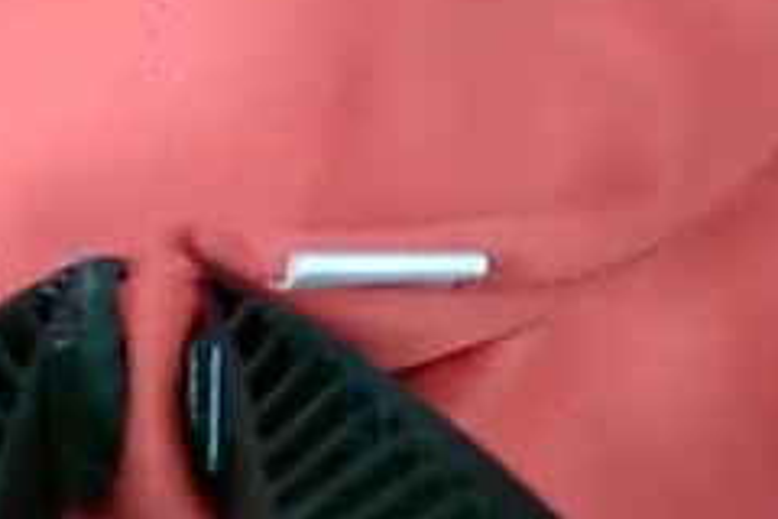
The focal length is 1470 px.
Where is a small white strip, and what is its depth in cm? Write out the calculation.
Pixel: (384, 267)
Endpoints: (286, 270), (487, 270)
Size in pixels = 487 - 286 = 201 px
Actual size ≈ 2.0 cm
Distance = focal length × actual size / size in pixels = 1470 × 2.0 / 201 = 14.6 cm
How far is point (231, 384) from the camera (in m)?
0.117
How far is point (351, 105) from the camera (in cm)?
14.8
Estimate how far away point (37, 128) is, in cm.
14.8
